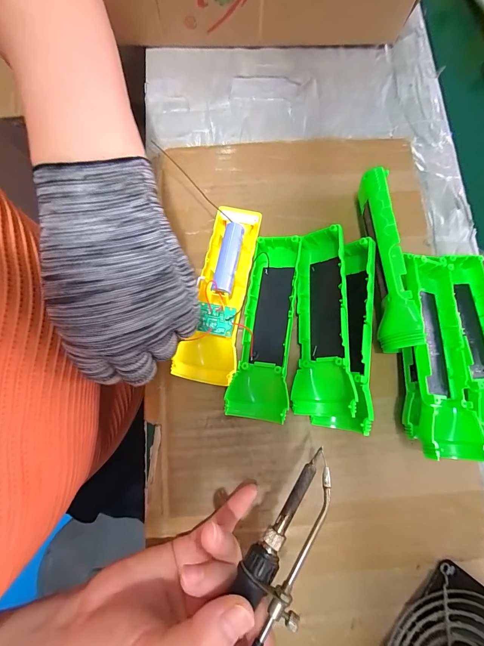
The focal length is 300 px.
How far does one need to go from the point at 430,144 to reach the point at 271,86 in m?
0.187

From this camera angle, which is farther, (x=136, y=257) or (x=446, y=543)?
(x=446, y=543)

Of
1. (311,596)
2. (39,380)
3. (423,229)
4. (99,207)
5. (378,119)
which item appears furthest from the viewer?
(378,119)

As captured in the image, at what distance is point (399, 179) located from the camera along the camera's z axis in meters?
0.306

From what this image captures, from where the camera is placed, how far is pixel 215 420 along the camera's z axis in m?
0.259

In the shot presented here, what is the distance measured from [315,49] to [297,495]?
458mm

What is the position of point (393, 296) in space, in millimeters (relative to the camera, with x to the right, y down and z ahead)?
(124, -21, 242)

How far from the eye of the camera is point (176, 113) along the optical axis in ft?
1.079

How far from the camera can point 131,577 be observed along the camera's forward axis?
20.5 centimetres

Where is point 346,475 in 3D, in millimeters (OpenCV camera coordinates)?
(88, 128, 250)

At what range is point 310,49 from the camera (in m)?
0.343

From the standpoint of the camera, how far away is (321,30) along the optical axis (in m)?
0.326

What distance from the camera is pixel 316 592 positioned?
0.765 feet

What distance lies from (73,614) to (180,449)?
0.116 meters

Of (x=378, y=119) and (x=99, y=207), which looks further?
(x=378, y=119)

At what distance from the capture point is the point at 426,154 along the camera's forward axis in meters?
0.317

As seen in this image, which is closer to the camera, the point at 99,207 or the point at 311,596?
the point at 99,207

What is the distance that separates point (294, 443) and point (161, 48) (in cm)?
45.3

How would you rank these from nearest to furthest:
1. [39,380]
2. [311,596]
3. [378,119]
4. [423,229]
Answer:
[39,380] < [311,596] < [423,229] < [378,119]

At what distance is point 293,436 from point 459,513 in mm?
150

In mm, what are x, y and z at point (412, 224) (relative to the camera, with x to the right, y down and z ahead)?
(171, -99, 298)

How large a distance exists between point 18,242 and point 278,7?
34.3 centimetres

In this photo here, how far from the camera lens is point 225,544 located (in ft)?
0.610
